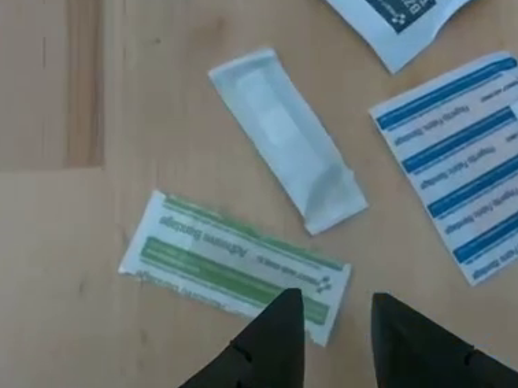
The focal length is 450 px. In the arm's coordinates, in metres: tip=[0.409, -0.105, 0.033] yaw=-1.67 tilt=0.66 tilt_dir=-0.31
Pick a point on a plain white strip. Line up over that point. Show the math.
Plain white strip: pixel (287, 140)
Where the gripper would land: (329, 317)
Offset right in the picture ≈ -0.013 m
Offset up in the picture ≈ 0.052 m
Picture right, in the arm's axes = (cos(yaw), sin(yaw)) = (cos(-1.67), sin(-1.67)) = (-0.099, -0.995)
Picture up, in the arm's axes = (-sin(yaw), cos(yaw)) = (0.995, -0.099)
Move = offset right × picture right + offset up × picture up = -0.013 × (-0.099, -0.995) + 0.052 × (0.995, -0.099) = (0.053, 0.008) m
Goal = tip + move = (0.409, -0.105) + (0.053, 0.008) = (0.462, -0.097) m
Distance to move = √(0.053² + 0.008²) = 0.054 m
Lined up before the move (within 0.02 m)? 0.054 ≥ 0.02, so no
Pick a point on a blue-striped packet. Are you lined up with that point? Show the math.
Blue-striped packet: pixel (477, 162)
Where the gripper would land: (329, 317)
Offset right in the picture ≈ 0.048 m
Offset up in the picture ≈ 0.049 m
Picture right, in the arm's axes = (cos(yaw), sin(yaw)) = (cos(-1.67), sin(-1.67)) = (-0.099, -0.995)
Picture up, in the arm's axes = (-sin(yaw), cos(yaw)) = (0.995, -0.099)
Move = offset right × picture right + offset up × picture up = 0.048 × (-0.099, -0.995) + 0.049 × (0.995, -0.099) = (0.044, -0.053) m
Goal = tip + move = (0.409, -0.105) + (0.044, -0.053) = (0.453, -0.158) m
Distance to move = √(0.044² + (-0.053)²) = 0.069 m
Lined up (within 0.02 m)? 0.069 ≥ 0.02, so no
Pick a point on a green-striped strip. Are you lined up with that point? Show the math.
Green-striped strip: pixel (232, 262)
Where the gripper would land: (329, 317)
Offset right in the picture ≈ -0.028 m
Offset up in the picture ≈ 0.014 m
Picture right, in the arm's axes = (cos(yaw), sin(yaw)) = (cos(-1.67), sin(-1.67)) = (-0.099, -0.995)
Picture up, in the arm's axes = (-sin(yaw), cos(yaw)) = (0.995, -0.099)
Move = offset right × picture right + offset up × picture up = -0.028 × (-0.099, -0.995) + 0.014 × (0.995, -0.099) = (0.017, 0.026) m
Goal = tip + move = (0.409, -0.105) + (0.017, 0.026) = (0.426, -0.079) m
Distance to move = √(0.017² + 0.026²) = 0.031 m
Lined up (within 0.02 m)? 0.031 ≥ 0.02, so no
